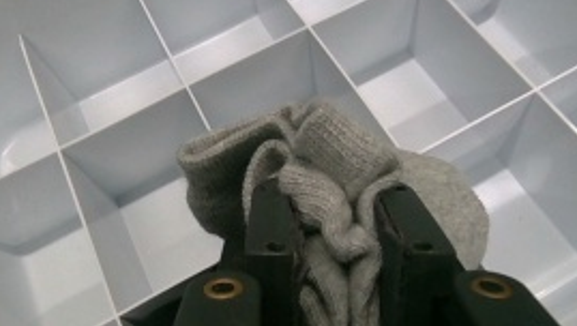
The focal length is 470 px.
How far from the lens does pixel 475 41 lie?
0.210 meters

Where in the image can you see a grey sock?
(331, 198)

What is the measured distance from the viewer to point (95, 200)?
20.9 centimetres

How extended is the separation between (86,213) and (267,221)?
130mm

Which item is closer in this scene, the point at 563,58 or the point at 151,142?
the point at 151,142

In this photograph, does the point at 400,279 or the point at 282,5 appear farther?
the point at 282,5

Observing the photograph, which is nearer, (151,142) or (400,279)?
(400,279)

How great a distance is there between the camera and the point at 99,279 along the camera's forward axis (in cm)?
22.6

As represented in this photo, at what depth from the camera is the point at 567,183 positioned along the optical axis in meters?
0.197

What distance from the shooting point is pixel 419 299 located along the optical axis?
7.5 cm

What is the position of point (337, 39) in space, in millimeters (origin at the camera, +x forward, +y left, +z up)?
(232, -24, 60)

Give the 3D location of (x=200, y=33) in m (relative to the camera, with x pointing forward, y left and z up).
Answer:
(0.282, 0.053, 0.077)

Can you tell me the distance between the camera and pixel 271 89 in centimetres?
23.5

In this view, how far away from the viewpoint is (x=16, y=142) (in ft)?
0.873

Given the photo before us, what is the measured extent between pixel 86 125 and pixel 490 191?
0.724ft

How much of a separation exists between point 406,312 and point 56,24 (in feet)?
0.761

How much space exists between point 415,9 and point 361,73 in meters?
0.042

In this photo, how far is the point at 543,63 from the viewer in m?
0.253
